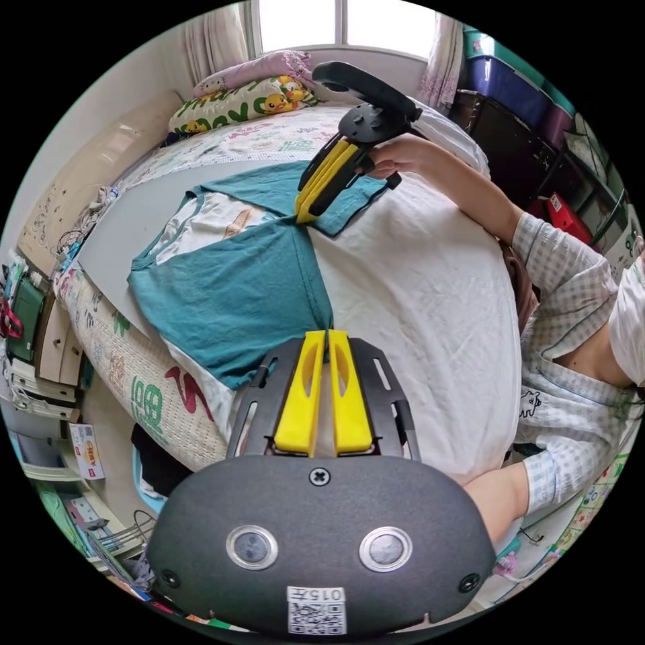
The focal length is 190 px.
Question: Seen from the camera, which is farther off, pixel (462,321) or pixel (438,209)?
Answer: pixel (438,209)

Question: How far back from the lens is pixel (203,224) (cm)? Just the number.
Answer: 31.8

Question: Estimate how far from the lens pixel (270,181) is. I need it in cm. Just the number.
Answer: 35.6

Question: Checking: how far is pixel (180,335) from my camera right now (cm)? Just the number.
Answer: 24.4

Question: Give me the depth of pixel (439,416). I need it in cm. Just the number.
Answer: 19.0

